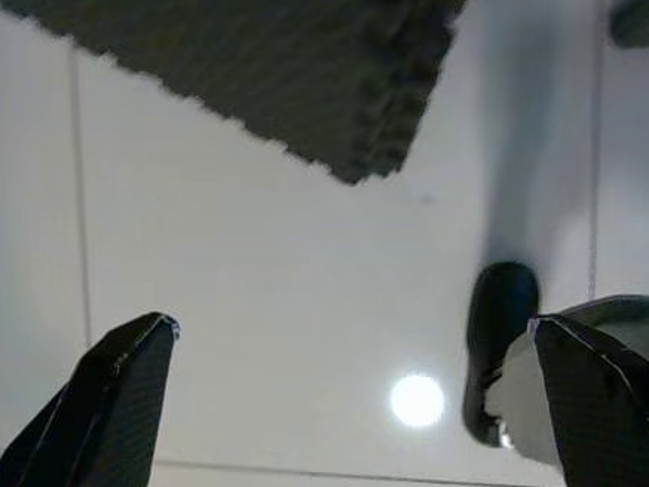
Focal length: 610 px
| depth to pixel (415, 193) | 0.617 m |
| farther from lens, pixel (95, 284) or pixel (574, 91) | pixel (95, 284) |
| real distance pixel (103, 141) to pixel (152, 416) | 0.628 m |
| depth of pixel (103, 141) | 0.669 m |
